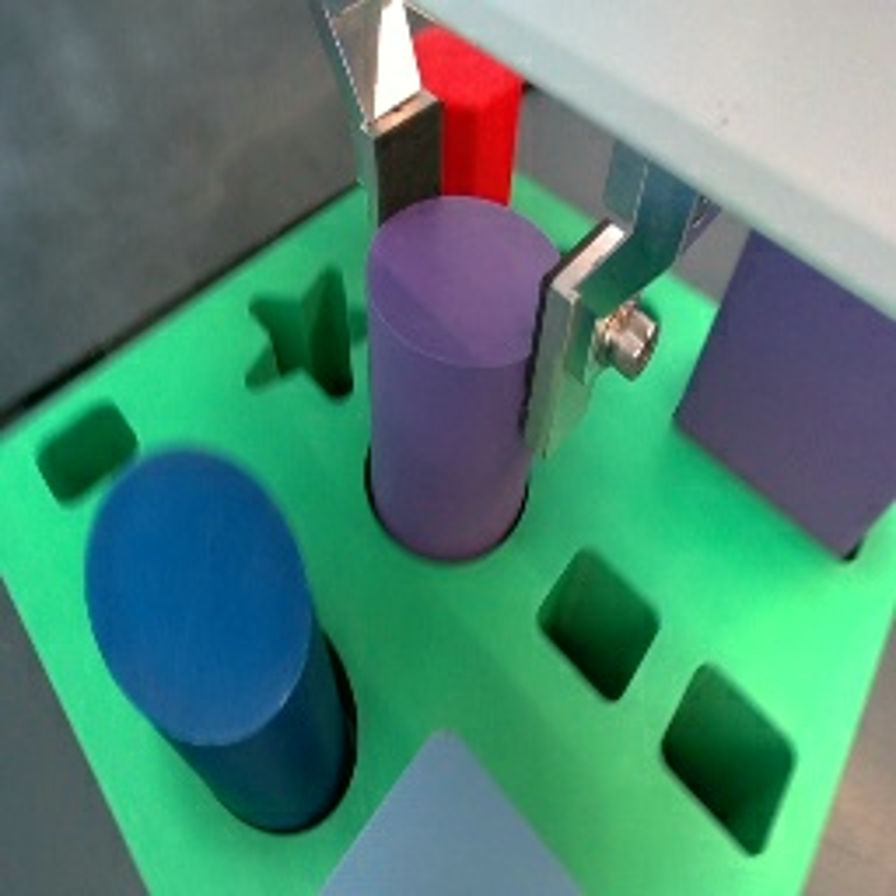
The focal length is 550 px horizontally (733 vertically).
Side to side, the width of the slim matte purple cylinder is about 0.037 metres.
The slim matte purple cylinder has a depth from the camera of 0.138 metres.
